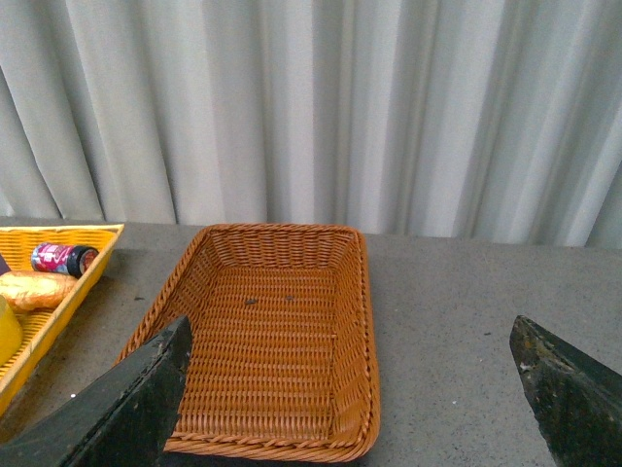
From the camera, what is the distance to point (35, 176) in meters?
0.71

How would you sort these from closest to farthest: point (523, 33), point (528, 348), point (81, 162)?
point (528, 348), point (523, 33), point (81, 162)

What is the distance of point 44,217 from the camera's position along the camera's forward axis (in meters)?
0.76

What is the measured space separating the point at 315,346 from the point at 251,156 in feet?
1.15

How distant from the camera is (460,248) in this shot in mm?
670

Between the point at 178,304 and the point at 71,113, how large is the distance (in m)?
0.43

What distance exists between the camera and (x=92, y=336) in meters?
0.49

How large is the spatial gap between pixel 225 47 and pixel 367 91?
0.22 meters

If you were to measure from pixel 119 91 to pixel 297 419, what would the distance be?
0.54 m

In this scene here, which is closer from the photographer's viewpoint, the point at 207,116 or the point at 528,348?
the point at 528,348

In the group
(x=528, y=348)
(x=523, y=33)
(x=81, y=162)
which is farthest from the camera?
(x=81, y=162)

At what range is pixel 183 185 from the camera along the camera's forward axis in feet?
2.32

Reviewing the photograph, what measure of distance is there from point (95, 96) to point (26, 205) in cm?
30.5

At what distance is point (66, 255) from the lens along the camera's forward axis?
1.801 feet

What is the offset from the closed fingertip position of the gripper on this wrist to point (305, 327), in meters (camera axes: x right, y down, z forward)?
(-0.015, 0.088, 0.380)

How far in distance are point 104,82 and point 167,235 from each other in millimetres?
266

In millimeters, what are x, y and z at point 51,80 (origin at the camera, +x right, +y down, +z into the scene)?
(-413, -251, 609)

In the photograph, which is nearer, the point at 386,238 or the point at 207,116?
the point at 207,116

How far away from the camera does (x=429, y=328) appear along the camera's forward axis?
0.49 metres

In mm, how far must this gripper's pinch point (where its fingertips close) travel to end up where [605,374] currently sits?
56

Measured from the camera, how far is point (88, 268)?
1.709 ft

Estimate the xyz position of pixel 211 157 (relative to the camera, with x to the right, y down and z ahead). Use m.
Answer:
(-0.171, -0.138, 0.659)

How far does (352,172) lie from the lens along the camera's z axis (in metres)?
0.69

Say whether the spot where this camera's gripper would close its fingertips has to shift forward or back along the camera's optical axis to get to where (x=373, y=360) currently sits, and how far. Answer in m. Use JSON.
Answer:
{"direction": "forward", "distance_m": 0.263}

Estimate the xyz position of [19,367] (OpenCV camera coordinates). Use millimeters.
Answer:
(-283, 125, 372)

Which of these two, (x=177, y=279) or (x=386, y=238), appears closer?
(x=177, y=279)

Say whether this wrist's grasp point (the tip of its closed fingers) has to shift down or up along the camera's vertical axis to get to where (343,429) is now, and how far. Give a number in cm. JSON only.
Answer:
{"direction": "down", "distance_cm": 14.9}
